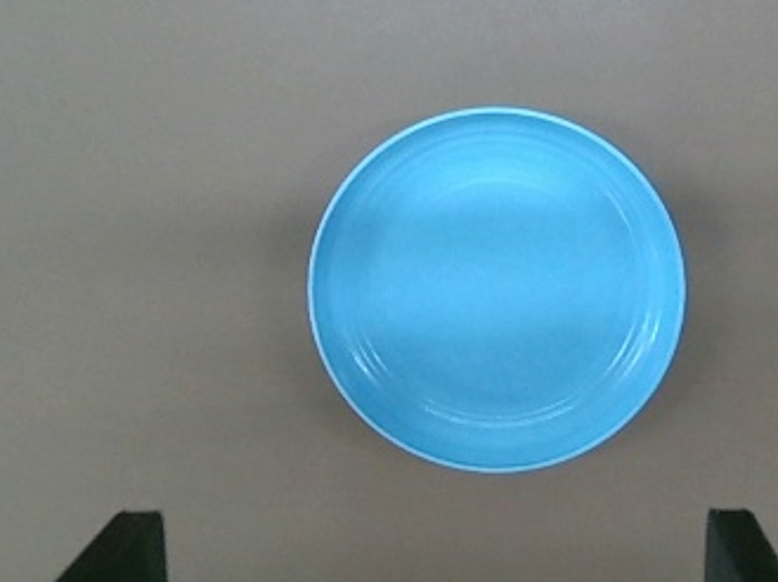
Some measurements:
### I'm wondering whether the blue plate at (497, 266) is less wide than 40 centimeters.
yes

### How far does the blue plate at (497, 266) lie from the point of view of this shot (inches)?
19.7 inches

